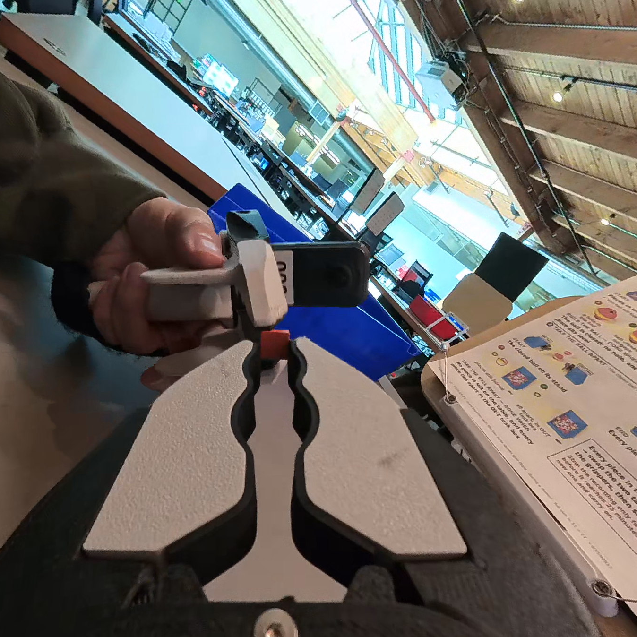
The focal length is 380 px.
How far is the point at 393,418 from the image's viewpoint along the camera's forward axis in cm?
9.2

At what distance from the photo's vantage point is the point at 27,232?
0.217 meters

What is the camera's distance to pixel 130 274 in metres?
0.196

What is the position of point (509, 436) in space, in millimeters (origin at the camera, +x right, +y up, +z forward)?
(183, -120, 383)

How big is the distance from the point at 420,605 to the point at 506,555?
0.058ft

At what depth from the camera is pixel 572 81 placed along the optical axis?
16.134 ft

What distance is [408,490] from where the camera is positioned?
0.238 ft

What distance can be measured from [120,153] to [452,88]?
545.3 centimetres

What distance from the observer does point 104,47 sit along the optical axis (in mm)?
1124

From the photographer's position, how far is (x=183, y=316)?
0.199m

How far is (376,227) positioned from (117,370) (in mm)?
3318

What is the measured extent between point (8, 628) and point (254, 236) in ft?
0.525

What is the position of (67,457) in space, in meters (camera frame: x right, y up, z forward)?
(-0.123, -0.069, 0.166)

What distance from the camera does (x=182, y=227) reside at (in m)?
0.209

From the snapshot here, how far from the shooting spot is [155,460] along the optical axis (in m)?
0.073

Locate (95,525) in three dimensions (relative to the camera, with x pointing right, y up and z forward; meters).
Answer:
(-0.040, -0.037, 0.059)
